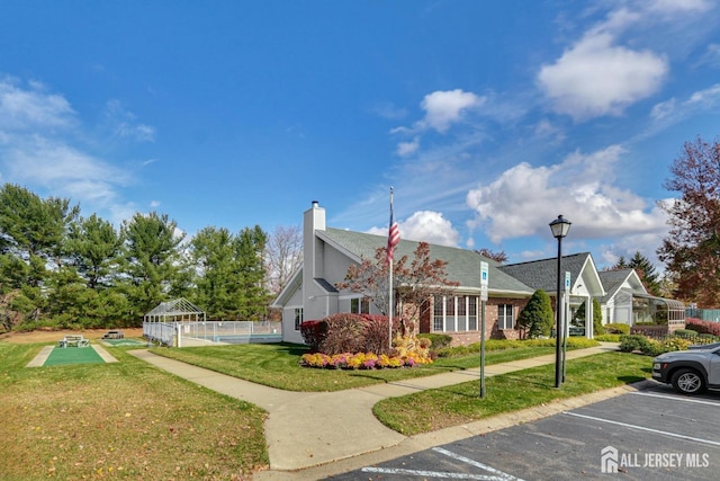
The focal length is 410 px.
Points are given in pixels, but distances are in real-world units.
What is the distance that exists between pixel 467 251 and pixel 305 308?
1204 centimetres

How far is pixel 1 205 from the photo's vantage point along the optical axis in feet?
122

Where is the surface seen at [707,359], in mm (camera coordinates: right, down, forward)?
(8608, 2958, 10180)

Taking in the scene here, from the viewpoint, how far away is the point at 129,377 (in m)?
11.8

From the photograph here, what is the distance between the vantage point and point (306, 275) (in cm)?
2245

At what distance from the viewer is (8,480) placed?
15.4 ft

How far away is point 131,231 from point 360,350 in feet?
122

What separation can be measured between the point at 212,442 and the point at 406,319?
36.6ft

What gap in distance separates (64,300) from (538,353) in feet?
130

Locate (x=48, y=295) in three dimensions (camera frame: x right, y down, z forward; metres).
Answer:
(-28.11, 4.98, 37.09)

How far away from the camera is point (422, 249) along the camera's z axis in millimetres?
16656

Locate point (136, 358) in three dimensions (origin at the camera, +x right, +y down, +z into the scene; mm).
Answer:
(-9361, 4951, 17203)

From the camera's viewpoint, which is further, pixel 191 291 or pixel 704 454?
pixel 191 291

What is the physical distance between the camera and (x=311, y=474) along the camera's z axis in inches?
203

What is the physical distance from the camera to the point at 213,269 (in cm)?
4350

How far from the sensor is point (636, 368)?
43.6 ft

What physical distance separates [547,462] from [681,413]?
496 centimetres

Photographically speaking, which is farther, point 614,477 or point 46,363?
point 46,363

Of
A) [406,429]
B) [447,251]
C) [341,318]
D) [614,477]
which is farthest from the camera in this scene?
[447,251]

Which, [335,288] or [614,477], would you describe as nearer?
[614,477]

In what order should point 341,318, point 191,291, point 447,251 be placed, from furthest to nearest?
point 191,291
point 447,251
point 341,318

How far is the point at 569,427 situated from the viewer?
7320 mm

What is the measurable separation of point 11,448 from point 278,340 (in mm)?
23160
